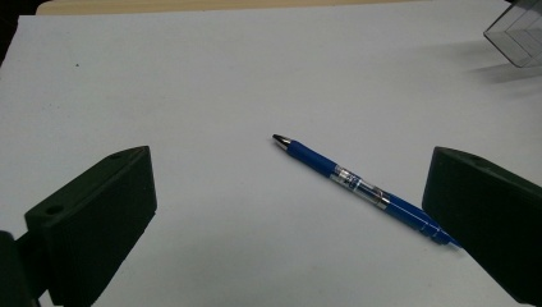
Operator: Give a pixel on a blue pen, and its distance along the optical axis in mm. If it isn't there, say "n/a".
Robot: (358, 186), 197 mm
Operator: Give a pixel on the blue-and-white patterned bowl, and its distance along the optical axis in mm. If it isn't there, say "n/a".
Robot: n/a
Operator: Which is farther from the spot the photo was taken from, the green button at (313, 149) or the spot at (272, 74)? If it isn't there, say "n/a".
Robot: n/a
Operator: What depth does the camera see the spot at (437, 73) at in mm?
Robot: Looks like 330 mm.
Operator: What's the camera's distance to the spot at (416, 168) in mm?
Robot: 226 mm from the camera.
